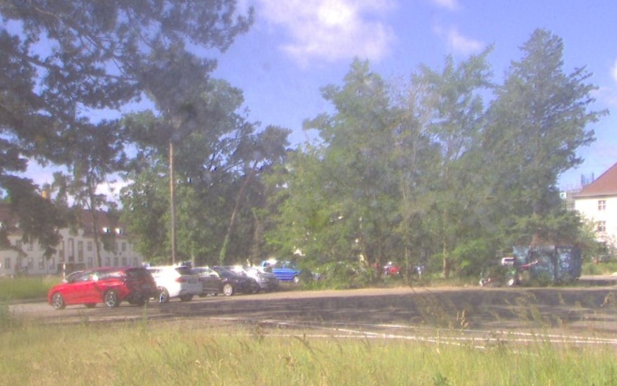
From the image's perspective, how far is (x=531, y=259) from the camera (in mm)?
30326

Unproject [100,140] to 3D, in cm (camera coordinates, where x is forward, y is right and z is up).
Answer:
(1785, -564, 136)

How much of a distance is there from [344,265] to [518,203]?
28.3ft

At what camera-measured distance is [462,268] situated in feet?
97.3

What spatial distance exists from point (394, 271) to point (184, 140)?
16654mm

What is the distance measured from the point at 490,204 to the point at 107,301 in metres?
18.0

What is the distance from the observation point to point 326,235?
96.9ft

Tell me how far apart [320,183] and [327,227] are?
7.30 feet

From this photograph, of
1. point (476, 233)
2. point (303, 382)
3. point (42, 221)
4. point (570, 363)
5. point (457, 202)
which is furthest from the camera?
point (42, 221)

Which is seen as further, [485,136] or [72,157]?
[485,136]

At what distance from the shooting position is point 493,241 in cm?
2907

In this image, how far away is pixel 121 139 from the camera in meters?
17.9

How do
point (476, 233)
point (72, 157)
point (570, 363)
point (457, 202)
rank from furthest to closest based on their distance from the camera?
1. point (476, 233)
2. point (457, 202)
3. point (72, 157)
4. point (570, 363)

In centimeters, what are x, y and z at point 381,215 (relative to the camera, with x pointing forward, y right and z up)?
(2960, 318, -100)

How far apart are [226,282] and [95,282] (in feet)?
26.8

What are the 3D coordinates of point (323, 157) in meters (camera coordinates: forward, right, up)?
(30.46, 0.64, 1.50)

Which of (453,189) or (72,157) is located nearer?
(72,157)

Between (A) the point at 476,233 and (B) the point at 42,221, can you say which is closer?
(A) the point at 476,233

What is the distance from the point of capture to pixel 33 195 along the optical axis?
42399mm

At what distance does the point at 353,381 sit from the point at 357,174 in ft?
95.4

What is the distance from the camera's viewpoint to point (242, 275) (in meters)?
30.7

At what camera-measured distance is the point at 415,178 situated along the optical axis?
32.4 metres

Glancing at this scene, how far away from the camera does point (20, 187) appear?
40.3m
